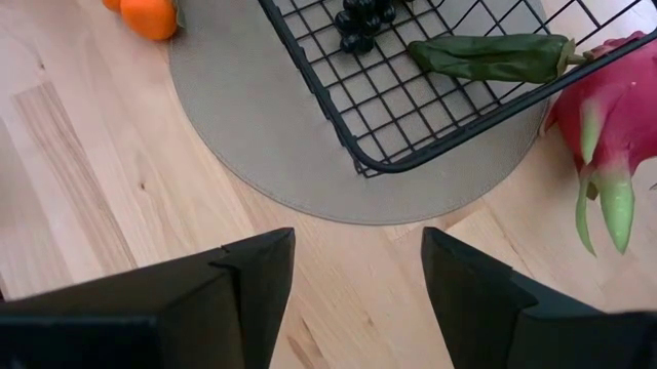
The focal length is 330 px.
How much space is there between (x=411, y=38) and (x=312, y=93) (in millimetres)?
118

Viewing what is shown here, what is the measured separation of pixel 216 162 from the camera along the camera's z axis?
0.289m

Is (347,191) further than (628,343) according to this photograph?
Yes

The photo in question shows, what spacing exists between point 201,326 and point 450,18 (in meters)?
0.378

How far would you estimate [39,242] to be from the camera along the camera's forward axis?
0.871 feet

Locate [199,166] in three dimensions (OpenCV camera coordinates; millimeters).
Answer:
(-109, -16, 287)

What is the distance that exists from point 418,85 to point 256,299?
0.974 feet

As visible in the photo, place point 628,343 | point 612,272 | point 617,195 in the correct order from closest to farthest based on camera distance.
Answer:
1. point 628,343
2. point 617,195
3. point 612,272

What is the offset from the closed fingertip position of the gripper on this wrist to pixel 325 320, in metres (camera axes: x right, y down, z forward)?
(-0.011, 0.090, 0.158)

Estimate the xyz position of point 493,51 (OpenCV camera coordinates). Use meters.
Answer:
(0.138, -0.111, 0.273)

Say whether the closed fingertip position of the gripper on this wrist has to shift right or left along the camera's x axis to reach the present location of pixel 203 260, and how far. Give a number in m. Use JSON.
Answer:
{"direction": "left", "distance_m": 0.037}

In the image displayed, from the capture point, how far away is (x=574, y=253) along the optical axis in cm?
29.4

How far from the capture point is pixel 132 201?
0.908 feet

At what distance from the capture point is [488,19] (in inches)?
13.47

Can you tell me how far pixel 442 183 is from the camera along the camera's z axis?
29.9cm

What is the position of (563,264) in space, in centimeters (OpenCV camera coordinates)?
(20.9, 7.0, 29.1)

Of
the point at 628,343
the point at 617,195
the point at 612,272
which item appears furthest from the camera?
the point at 612,272

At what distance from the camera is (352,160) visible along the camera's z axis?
11.69 inches

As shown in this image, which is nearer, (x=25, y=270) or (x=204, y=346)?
(x=204, y=346)

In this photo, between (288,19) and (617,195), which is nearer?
(617,195)

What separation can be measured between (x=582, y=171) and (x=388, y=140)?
0.163m

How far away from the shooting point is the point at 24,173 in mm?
276

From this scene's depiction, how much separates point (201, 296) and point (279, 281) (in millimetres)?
38

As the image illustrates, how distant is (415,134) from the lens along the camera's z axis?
30.9 cm

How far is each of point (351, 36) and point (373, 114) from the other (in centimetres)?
7.5

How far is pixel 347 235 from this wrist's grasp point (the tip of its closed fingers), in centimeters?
17.6

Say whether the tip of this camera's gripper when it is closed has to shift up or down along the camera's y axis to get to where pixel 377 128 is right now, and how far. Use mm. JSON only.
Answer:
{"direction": "up", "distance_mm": 71}
